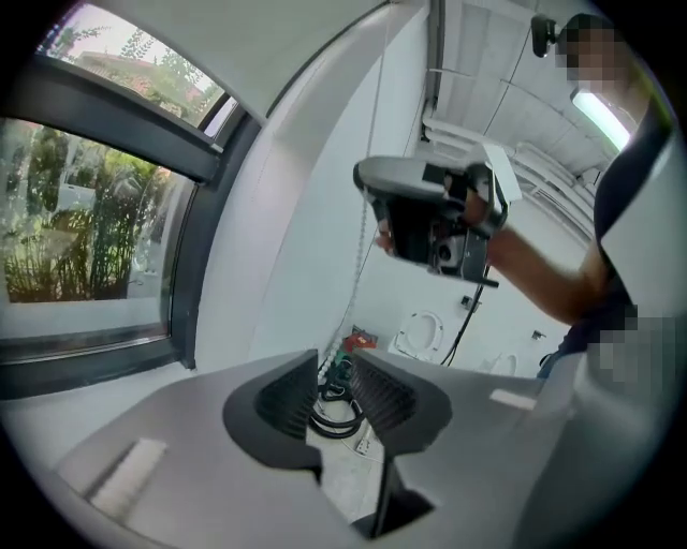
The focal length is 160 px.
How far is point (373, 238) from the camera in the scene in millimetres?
1054

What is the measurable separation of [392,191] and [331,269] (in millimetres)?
468

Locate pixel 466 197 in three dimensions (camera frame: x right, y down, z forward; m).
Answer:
(0.116, -0.068, 0.118)

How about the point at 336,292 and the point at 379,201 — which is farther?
the point at 336,292

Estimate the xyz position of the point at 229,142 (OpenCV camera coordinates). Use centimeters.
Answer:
(-27.8, -32.9, 29.6)

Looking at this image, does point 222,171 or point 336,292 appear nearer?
point 222,171

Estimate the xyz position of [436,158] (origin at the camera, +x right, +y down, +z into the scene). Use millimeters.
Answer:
(1143, -1343, 1508)

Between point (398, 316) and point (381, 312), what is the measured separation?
18.5cm

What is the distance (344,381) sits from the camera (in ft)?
3.749

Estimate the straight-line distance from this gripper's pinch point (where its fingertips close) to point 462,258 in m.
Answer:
0.128

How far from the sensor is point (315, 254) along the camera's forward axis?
41.3 cm

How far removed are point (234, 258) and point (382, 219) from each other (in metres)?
0.327

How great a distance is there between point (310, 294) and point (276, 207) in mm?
290

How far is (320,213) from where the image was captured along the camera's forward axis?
0.351 m

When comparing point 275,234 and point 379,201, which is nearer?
point 379,201

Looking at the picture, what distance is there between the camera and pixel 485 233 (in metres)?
0.123

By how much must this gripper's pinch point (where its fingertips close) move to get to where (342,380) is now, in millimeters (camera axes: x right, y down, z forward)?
(21, 812, 1038)

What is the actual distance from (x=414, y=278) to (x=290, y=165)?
1.608 m

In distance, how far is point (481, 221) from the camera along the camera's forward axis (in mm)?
119

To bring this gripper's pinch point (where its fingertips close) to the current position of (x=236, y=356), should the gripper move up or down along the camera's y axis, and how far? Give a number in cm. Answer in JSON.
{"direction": "down", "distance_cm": 15.8}

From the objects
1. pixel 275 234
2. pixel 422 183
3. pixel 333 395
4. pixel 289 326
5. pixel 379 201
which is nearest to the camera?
pixel 422 183

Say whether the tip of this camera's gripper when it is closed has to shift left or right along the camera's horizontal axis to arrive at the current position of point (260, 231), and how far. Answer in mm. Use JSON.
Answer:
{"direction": "left", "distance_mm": 166}

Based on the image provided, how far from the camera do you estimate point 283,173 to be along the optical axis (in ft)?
0.935

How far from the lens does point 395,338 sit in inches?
51.17

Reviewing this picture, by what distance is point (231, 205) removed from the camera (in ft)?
1.111

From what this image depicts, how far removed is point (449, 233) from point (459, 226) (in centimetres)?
1.3

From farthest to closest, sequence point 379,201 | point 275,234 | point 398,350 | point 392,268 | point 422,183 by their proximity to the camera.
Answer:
point 392,268 → point 398,350 → point 275,234 → point 379,201 → point 422,183
